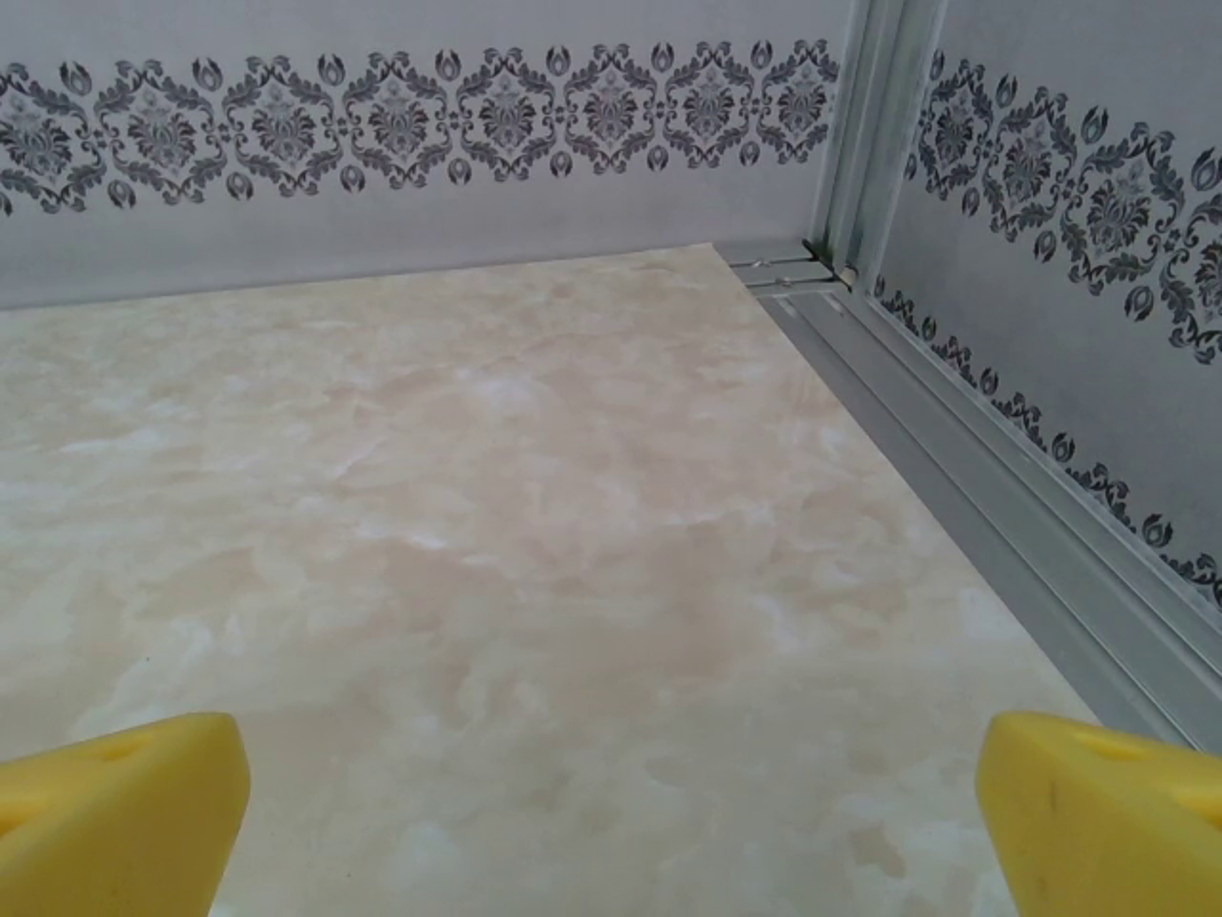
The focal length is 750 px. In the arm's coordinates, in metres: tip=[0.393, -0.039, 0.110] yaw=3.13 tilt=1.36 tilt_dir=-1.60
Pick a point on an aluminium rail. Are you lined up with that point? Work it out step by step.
Aluminium rail: pixel (993, 497)
Spot straight below the gripper: below the image
Gap right in the image ≈ 0.163 m
Gap up in the image ≈ 0.182 m
Image right, in the arm's axes = (cos(yaw), sin(yaw)) = (cos(3.13), sin(3.13)) = (-1.000, 0.012)
Image up, in the arm's axes = (-sin(yaw), cos(yaw)) = (-0.012, -1.000)
Move = gap right · image right + gap up · image up = 0.163 · (-1.000, 0.012) + 0.182 · (-0.012, -1.000) = (-0.165, -0.180) m
Goal = tip + move = (0.393, -0.039) + (-0.165, -0.180) = (0.228, -0.219) m
Distance to move = √((-0.165)² + (-0.180)²) = 0.244 m
Lined up (within 0.02 m)? 0.244 ≥ 0.02, so no
